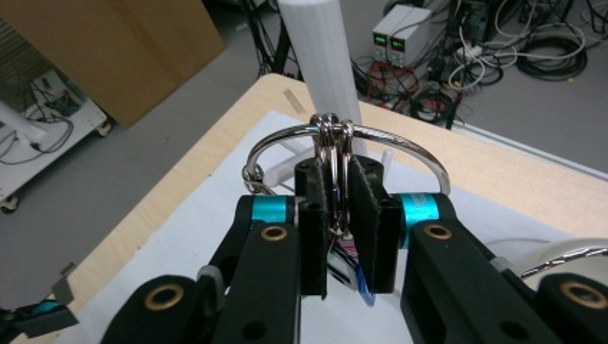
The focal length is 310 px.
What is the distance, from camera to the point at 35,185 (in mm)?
1588

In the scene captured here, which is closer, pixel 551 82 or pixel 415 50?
pixel 551 82

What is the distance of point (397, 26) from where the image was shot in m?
1.281

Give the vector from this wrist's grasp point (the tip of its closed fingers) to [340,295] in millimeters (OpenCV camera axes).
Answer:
(26, 112, 185)

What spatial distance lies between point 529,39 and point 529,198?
1.248 meters

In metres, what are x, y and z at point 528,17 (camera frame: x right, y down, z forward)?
(0.888, -0.608, 1.223)

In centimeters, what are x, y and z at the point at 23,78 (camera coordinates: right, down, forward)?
(-170.2, -56.8, 188.2)

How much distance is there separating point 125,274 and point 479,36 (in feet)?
4.865

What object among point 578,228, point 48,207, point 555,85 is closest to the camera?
point 578,228

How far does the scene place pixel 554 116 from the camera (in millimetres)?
1055

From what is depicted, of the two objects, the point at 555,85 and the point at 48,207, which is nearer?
the point at 555,85

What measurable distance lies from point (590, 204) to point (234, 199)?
1.232ft

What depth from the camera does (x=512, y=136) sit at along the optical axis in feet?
3.479

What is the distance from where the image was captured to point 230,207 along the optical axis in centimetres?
38.9

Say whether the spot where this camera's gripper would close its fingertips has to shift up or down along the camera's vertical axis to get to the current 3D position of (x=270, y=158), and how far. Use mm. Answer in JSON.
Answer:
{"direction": "up", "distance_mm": 24}

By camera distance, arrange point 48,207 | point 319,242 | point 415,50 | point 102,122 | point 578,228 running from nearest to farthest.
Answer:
point 319,242 < point 578,228 < point 415,50 < point 48,207 < point 102,122

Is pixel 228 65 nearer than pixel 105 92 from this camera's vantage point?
No

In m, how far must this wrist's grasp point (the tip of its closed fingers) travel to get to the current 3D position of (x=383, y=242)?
0.037

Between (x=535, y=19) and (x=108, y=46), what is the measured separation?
5.919ft

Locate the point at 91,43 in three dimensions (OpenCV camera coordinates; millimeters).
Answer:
(-921, -554, 1339)

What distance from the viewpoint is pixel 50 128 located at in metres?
1.680

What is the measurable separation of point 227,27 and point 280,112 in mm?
1752

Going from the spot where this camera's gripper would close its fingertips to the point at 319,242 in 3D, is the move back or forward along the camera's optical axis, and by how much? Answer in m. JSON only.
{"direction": "back", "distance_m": 0.033}

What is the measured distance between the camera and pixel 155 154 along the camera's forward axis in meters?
1.474

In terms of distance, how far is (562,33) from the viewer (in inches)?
46.76

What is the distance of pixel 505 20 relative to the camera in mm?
1316

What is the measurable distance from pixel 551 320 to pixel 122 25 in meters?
1.721
